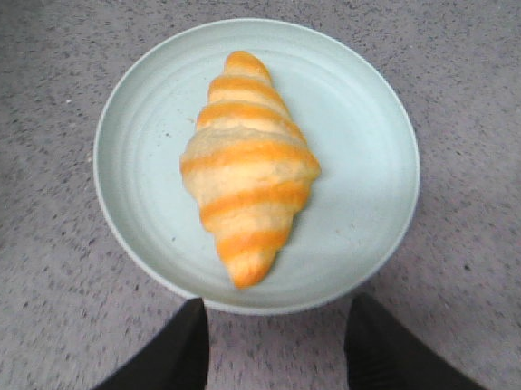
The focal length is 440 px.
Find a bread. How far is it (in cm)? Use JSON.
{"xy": [246, 167], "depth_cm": 25.0}
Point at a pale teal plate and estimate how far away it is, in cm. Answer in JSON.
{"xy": [368, 164], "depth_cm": 30.6}
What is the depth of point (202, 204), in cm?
25.9
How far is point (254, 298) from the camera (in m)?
0.253
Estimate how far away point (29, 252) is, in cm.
26.6
